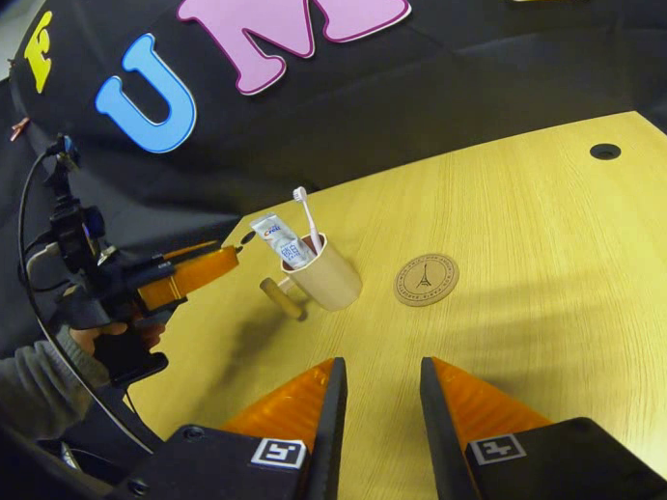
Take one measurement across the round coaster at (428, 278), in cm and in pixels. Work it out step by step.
Actual size ≈ 8.7 cm
Edge pixels: (395, 290), (457, 269)
Size in the image = √((457 − 395)² + (290 − 269)²) = 65 px
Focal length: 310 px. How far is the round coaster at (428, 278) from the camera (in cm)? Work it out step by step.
Distance = focal length × actual size / size in the image = 310 × 8.7 / 65 = 41.5 cm
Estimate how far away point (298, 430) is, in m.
0.08
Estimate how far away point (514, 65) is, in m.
0.43
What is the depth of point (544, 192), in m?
0.41
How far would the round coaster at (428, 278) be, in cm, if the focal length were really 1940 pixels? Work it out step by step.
Distance = focal length × actual size / size in the image = 1940 × 8.7 / 65 = 259.7 cm
